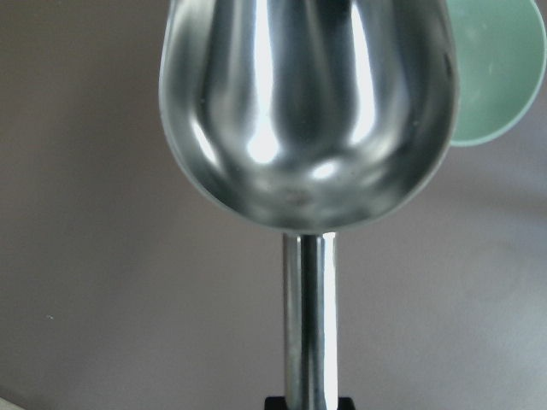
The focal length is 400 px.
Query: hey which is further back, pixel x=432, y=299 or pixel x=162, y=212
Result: Pixel x=432, y=299.
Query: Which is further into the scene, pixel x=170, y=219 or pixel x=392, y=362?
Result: Pixel x=392, y=362.
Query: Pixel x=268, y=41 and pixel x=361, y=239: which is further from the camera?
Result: Pixel x=361, y=239.
